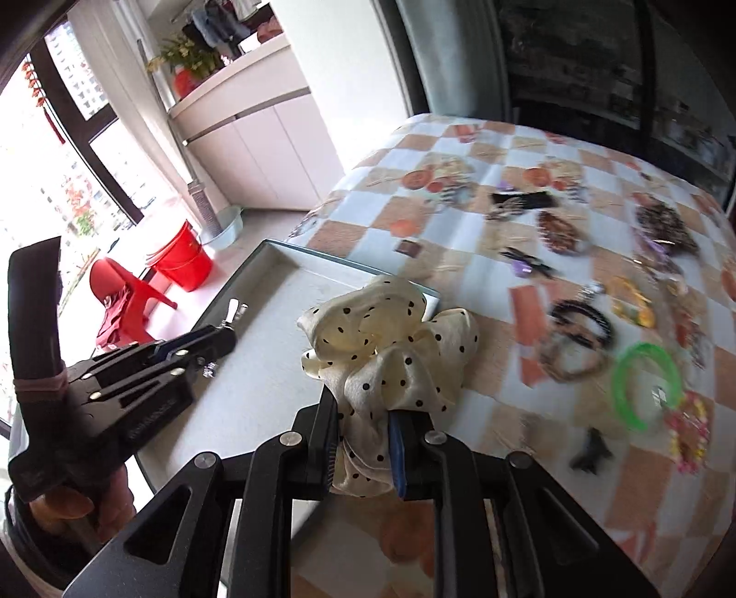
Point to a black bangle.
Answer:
(582, 322)

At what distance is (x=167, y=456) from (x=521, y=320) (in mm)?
381

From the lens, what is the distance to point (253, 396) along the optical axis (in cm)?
23.9

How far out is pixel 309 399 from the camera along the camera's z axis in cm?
22.5

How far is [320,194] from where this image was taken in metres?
1.159

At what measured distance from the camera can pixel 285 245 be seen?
0.301 m

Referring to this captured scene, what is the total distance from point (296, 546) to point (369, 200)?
388 mm

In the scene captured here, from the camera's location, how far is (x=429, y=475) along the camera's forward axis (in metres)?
0.067

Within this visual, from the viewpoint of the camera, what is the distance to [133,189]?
1.187 meters

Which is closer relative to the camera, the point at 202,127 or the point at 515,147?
the point at 515,147

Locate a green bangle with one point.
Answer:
(644, 387)

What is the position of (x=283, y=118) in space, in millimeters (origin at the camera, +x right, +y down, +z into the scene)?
(-287, -727, 840)

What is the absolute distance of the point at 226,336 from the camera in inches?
7.38

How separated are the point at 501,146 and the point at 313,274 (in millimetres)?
378

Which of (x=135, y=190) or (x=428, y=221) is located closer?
(x=428, y=221)

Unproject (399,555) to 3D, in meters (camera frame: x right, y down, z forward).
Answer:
(0.028, 0.170, 0.144)

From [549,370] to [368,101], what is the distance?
691mm

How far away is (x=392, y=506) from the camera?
168 millimetres

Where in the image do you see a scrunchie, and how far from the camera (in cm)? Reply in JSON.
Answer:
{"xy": [391, 350], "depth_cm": 11.0}

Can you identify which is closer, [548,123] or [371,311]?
[371,311]
